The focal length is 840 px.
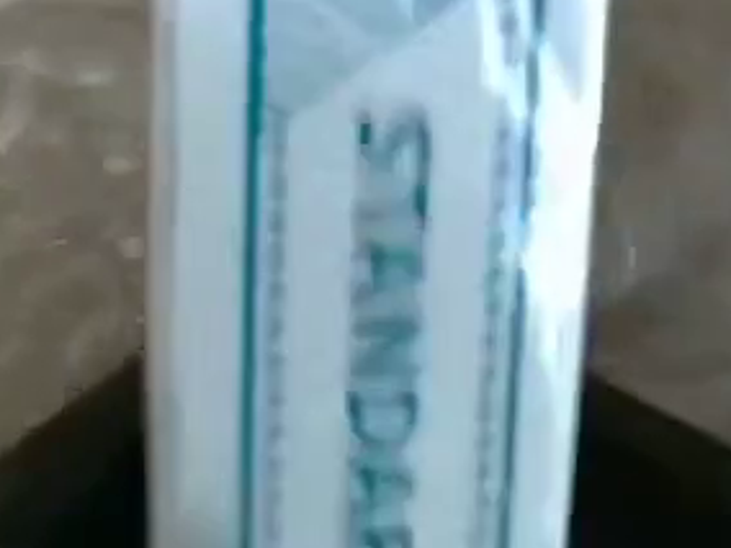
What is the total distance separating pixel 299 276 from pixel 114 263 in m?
0.054

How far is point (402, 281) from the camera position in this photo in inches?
2.57

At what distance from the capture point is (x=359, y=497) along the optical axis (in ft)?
0.224

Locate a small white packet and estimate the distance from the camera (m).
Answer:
(384, 263), 0.065 m

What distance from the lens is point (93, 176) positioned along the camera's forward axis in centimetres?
10.6

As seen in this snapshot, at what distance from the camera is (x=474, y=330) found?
67 millimetres

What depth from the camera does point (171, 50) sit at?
0.059 metres

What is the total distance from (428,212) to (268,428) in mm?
21

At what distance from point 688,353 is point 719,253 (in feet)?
0.049

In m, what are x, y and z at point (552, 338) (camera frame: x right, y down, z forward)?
(0.015, 0.005, 0.069)

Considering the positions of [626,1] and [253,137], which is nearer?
[253,137]

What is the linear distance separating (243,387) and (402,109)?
0.025 m

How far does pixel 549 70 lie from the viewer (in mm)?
65

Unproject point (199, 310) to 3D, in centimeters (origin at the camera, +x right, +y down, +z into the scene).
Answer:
(-1.3, 0.3, 6.3)

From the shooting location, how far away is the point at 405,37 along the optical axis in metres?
0.062

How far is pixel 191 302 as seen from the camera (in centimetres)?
6.3

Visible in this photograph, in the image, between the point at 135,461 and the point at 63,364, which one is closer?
the point at 135,461

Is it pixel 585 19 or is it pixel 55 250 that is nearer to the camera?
pixel 585 19
